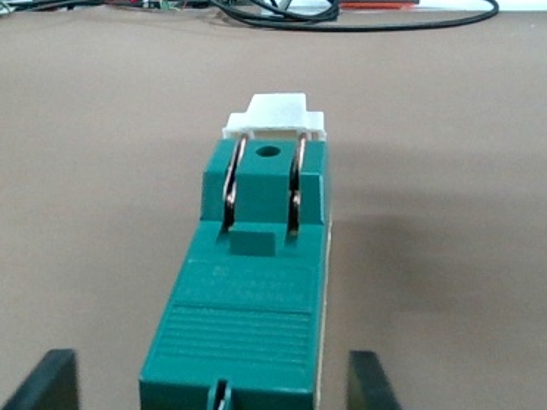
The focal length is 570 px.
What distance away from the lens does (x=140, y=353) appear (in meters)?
0.18

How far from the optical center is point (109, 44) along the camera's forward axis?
51.4 centimetres

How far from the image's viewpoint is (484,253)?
0.738 ft

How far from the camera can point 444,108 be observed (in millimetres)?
356

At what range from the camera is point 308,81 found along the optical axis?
40.7cm

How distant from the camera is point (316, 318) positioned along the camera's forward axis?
15.5 cm

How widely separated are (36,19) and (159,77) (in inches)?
10.91

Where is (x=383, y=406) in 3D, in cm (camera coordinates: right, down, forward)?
(2.4, 4.4, 12.6)

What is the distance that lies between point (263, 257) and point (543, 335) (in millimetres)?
94

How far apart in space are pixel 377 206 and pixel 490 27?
1.114ft

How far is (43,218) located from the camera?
25.9 centimetres

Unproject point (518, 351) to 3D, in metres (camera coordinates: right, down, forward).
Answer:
(0.076, 0.046, 0.181)

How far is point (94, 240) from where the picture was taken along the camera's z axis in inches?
9.52

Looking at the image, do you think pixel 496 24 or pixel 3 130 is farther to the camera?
pixel 496 24

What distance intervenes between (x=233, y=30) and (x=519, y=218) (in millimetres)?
370

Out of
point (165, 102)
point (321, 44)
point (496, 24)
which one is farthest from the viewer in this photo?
point (496, 24)

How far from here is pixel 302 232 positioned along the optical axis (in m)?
0.18

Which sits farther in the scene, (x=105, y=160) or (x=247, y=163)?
(x=105, y=160)

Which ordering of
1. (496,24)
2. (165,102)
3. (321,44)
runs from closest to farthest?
(165,102) → (321,44) → (496,24)

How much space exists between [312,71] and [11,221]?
0.25m

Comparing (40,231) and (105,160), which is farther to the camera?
(105,160)

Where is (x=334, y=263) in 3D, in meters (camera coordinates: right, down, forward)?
(0.023, 0.023, 0.222)

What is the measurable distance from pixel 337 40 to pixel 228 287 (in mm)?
378
